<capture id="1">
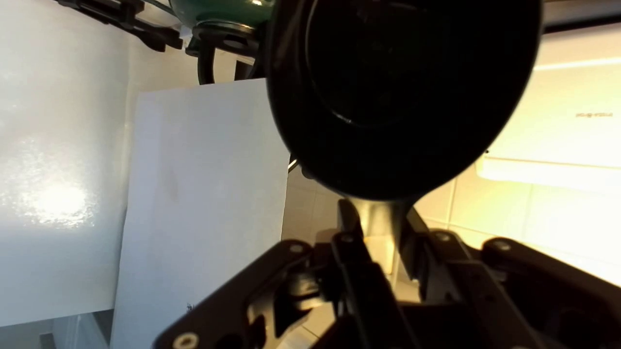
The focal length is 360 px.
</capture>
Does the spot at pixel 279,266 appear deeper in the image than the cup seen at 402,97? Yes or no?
no
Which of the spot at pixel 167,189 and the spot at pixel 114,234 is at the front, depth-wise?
the spot at pixel 167,189
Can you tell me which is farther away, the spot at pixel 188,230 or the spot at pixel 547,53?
the spot at pixel 188,230
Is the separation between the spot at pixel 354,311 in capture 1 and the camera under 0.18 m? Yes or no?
yes
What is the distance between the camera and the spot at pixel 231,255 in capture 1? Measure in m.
0.495 m
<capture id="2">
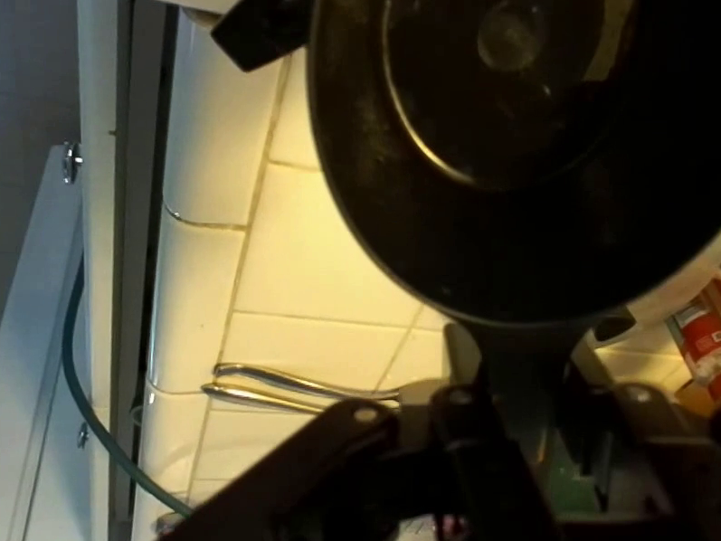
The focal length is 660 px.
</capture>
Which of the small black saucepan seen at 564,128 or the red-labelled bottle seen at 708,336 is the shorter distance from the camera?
the small black saucepan
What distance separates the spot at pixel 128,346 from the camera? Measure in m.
0.487 m
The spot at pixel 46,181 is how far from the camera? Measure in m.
1.254 m
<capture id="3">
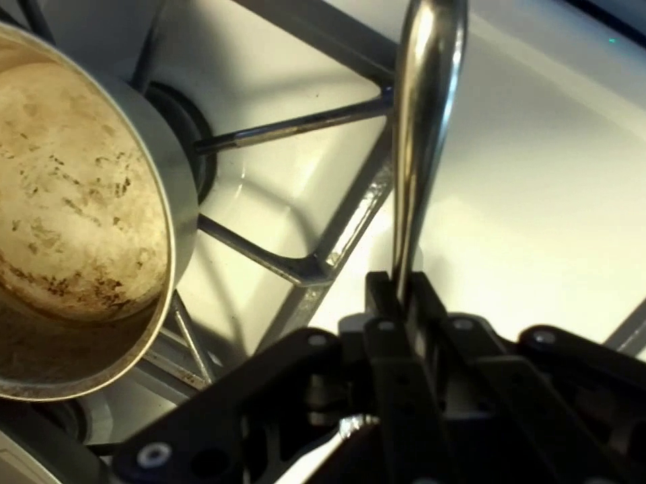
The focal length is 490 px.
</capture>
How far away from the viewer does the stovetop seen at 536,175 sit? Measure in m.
0.246 m
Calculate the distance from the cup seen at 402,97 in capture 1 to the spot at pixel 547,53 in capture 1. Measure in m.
0.357 m
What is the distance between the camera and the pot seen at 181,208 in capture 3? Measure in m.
0.215 m
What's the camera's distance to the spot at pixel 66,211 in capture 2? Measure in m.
1.167 m
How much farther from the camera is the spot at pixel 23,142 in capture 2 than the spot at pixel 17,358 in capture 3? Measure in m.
1.137 m
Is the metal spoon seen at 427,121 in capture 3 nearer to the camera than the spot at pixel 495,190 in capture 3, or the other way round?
the metal spoon seen at 427,121 in capture 3
